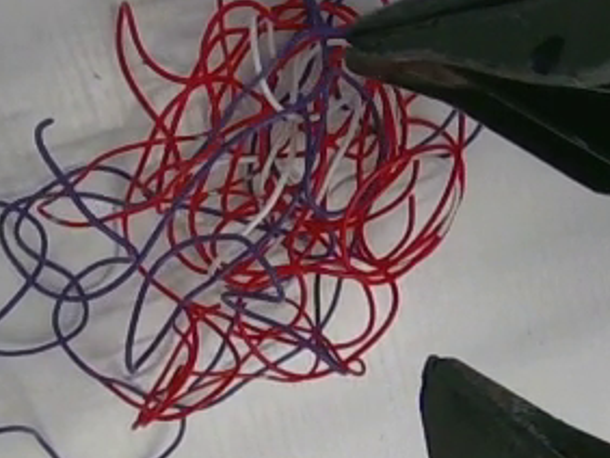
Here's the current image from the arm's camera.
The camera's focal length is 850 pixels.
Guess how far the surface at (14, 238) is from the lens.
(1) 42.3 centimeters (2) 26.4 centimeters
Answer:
2
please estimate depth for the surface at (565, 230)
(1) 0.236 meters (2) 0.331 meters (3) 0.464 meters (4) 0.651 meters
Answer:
2
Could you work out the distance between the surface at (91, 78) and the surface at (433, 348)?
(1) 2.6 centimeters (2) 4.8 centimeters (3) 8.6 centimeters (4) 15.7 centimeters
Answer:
4
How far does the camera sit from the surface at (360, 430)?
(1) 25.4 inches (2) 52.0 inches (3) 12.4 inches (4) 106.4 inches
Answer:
3
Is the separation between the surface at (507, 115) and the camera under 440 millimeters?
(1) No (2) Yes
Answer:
2
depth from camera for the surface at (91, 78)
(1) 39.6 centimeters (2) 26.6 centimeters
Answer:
2
